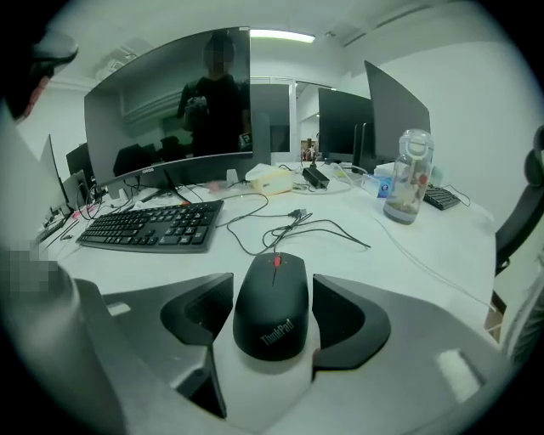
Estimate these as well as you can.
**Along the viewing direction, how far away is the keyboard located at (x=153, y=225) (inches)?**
7.0 inches

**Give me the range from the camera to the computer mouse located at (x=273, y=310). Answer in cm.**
7.8 centimetres

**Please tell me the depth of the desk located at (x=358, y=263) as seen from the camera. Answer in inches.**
5.3 inches

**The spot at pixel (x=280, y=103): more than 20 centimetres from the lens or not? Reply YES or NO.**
YES

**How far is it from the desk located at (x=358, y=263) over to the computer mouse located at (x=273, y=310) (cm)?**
11.9 centimetres

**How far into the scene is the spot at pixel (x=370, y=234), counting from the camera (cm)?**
18.3 centimetres

